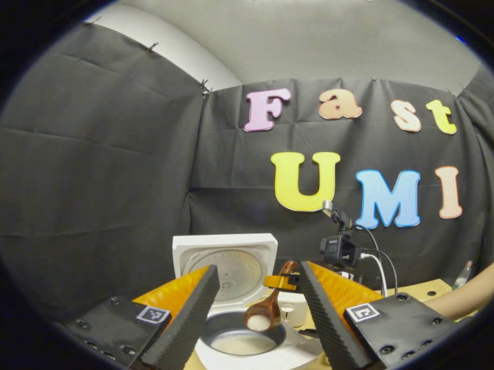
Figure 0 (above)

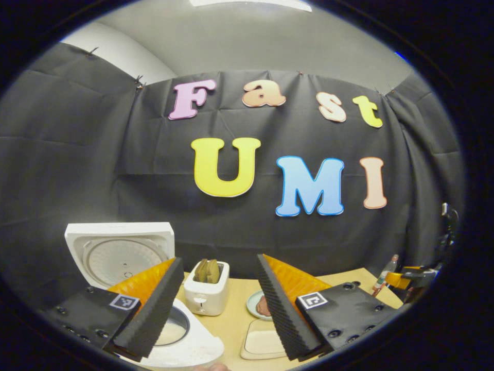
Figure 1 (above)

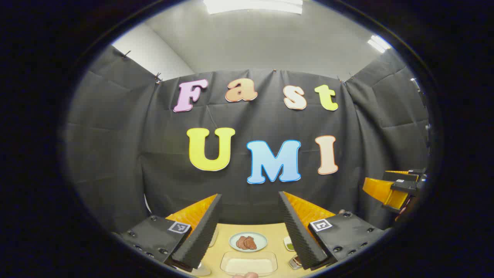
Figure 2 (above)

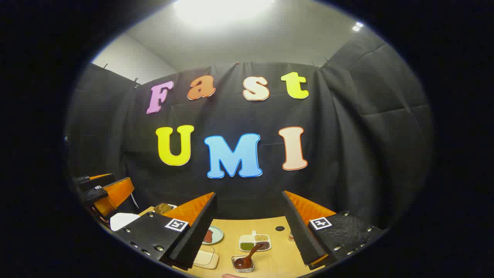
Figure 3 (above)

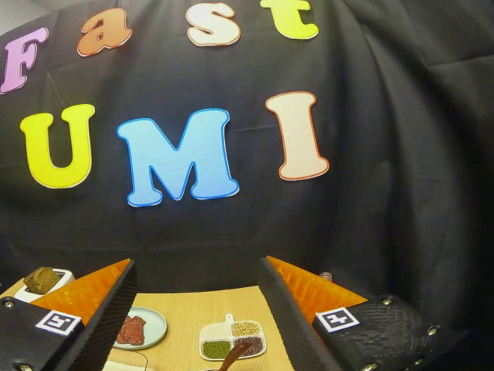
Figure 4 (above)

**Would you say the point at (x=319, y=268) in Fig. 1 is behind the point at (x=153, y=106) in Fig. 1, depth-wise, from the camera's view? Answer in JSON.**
{"value": false}

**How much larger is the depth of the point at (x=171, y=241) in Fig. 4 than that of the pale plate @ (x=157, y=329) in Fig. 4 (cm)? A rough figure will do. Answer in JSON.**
{"value_cm": 19}

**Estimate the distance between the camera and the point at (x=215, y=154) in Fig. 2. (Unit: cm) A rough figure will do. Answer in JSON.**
{"value_cm": 85}

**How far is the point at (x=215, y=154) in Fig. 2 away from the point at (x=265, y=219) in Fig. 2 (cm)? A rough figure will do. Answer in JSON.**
{"value_cm": 67}

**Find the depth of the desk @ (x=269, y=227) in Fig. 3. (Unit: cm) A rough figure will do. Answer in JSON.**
{"value_cm": 53}

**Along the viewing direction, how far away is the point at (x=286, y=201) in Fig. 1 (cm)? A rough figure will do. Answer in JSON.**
{"value_cm": 79}

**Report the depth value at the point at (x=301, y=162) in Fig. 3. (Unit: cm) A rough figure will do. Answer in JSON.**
{"value_cm": 70}

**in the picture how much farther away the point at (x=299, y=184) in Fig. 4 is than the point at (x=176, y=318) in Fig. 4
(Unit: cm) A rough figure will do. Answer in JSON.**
{"value_cm": 16}

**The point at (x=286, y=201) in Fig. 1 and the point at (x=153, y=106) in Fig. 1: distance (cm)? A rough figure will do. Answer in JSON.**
{"value_cm": 112}

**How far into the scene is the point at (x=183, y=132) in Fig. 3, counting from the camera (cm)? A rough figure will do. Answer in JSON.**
{"value_cm": 76}

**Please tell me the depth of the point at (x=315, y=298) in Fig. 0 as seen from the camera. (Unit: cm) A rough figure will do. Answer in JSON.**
{"value_cm": 9}

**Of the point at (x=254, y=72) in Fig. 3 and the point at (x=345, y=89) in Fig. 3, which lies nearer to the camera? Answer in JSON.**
{"value": "point at (x=345, y=89) in Fig. 3"}

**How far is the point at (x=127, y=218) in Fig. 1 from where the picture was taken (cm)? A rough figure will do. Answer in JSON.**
{"value_cm": 82}

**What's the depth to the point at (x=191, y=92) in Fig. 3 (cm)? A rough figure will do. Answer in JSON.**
{"value_cm": 81}

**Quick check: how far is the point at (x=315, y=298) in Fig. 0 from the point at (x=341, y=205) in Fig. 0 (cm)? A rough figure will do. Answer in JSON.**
{"value_cm": 84}

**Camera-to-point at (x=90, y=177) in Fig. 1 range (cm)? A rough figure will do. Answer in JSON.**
{"value_cm": 63}

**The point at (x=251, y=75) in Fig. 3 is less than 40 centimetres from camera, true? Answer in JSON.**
{"value": false}

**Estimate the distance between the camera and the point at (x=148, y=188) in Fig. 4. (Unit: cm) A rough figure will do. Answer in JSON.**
{"value_cm": 66}

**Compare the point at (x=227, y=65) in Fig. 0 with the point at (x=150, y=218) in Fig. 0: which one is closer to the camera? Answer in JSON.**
{"value": "point at (x=150, y=218) in Fig. 0"}

